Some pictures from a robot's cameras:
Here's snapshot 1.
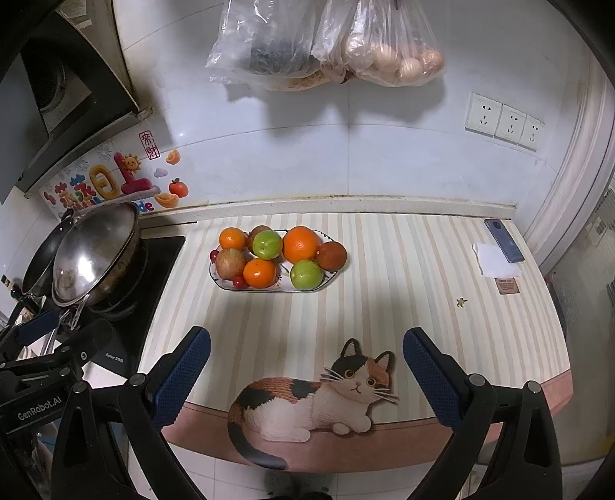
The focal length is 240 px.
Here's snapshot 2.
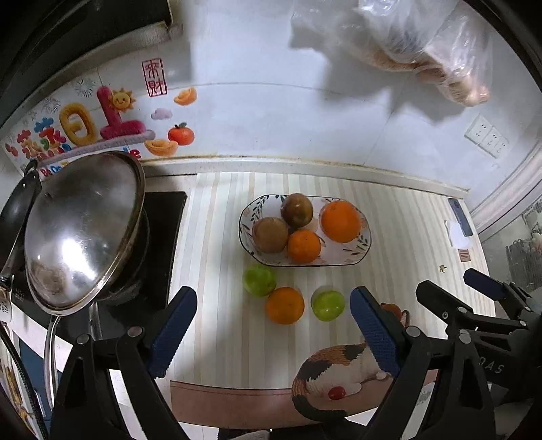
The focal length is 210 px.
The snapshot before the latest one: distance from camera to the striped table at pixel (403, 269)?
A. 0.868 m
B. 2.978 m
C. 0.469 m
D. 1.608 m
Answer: C. 0.469 m
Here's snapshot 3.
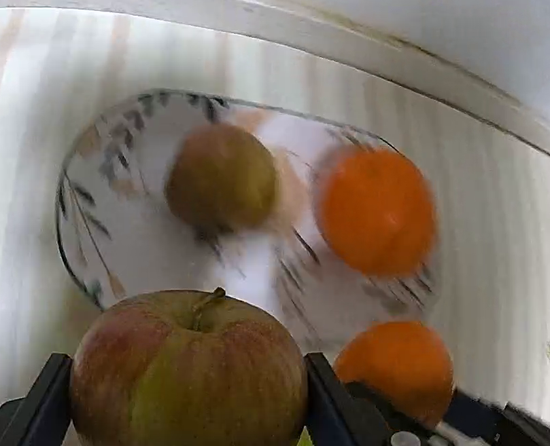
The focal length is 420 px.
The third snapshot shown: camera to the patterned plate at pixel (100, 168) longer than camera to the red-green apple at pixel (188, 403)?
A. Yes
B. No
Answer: A. Yes
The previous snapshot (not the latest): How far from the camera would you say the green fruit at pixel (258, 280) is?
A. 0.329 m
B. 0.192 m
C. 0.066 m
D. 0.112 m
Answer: A. 0.329 m
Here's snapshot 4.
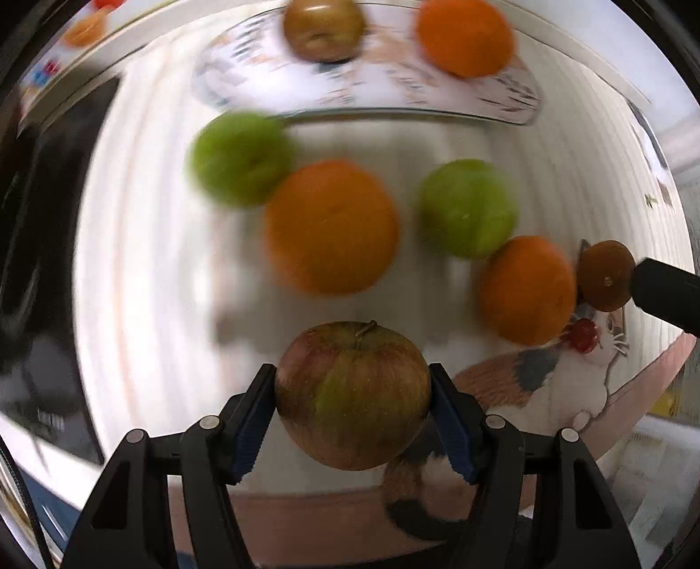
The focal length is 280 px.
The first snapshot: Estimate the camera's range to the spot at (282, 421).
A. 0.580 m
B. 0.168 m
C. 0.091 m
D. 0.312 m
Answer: D. 0.312 m
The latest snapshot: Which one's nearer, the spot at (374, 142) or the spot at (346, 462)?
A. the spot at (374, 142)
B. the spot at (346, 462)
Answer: B. the spot at (346, 462)
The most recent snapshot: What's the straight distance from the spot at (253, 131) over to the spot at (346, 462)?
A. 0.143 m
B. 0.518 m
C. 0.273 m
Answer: A. 0.143 m
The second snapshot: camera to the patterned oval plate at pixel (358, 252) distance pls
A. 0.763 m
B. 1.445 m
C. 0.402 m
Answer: C. 0.402 m
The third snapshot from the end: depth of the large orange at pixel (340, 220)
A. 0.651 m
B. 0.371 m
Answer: B. 0.371 m
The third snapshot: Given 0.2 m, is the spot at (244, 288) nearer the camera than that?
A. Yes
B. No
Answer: B. No
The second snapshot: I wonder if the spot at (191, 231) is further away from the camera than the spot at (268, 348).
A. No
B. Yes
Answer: B. Yes
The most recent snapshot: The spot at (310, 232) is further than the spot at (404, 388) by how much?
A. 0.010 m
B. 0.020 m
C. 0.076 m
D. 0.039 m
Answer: B. 0.020 m
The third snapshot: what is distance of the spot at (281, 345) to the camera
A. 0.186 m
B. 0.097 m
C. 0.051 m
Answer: B. 0.097 m
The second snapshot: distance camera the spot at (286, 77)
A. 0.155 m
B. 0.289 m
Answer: B. 0.289 m
